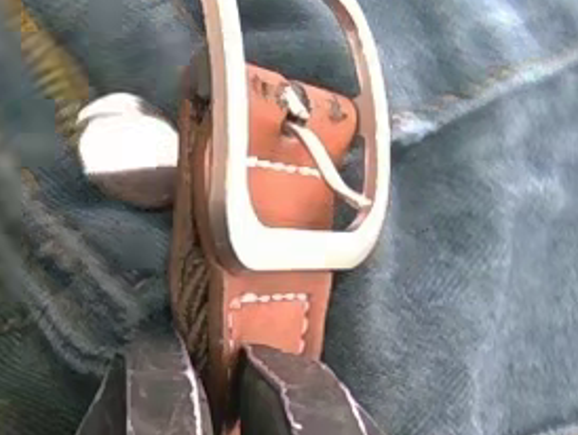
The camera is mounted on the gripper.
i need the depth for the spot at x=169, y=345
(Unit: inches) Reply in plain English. Looking through the camera, the spot at x=169, y=345 is about 4 inches away.
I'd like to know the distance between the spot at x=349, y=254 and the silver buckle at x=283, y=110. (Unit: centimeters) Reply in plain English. From the spot at x=349, y=254 to the silver buckle at x=283, y=110 it is 2 centimeters.
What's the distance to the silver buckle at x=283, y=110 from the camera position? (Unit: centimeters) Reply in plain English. Seen from the camera, the silver buckle at x=283, y=110 lies at a depth of 10 centimeters.
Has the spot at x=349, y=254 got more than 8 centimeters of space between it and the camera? yes
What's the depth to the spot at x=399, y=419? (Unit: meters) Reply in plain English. Measured from the camera, the spot at x=399, y=419 is 0.12 meters away.
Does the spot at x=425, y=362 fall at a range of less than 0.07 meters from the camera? no
